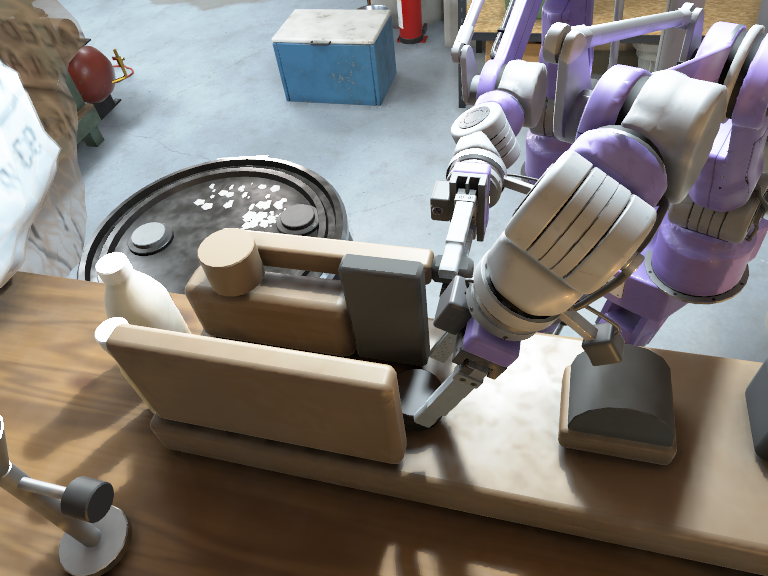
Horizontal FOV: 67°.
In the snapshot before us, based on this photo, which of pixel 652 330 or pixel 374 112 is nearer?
pixel 652 330

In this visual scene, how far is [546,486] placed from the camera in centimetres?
53.0

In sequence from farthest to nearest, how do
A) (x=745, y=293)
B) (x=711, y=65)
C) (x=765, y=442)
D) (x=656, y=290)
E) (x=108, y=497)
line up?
(x=745, y=293) → (x=656, y=290) → (x=711, y=65) → (x=765, y=442) → (x=108, y=497)

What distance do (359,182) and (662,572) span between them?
235.7 centimetres

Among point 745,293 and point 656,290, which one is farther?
point 745,293

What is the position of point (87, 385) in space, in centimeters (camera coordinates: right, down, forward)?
(-37.3, 12.3, 72.9)

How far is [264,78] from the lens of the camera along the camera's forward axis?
3.503 meters

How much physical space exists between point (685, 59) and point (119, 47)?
4262 mm

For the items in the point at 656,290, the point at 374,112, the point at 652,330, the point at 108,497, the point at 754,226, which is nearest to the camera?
the point at 108,497

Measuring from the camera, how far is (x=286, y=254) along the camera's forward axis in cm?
60.6

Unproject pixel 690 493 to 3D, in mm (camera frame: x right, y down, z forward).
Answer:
(271, 182, 513)

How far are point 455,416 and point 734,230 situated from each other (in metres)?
0.584

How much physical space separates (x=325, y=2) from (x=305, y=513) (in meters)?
4.262

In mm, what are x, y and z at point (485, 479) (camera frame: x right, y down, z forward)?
(95, 178, 540)

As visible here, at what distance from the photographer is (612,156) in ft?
1.203

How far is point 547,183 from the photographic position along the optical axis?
34.1 cm

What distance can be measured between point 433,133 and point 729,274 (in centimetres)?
214.1

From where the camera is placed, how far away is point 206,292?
0.624 m

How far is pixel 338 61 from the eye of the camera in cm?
302.0

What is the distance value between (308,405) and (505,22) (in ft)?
1.990

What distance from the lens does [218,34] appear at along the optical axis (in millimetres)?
3994

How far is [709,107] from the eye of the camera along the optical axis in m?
0.359

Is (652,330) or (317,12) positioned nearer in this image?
(652,330)
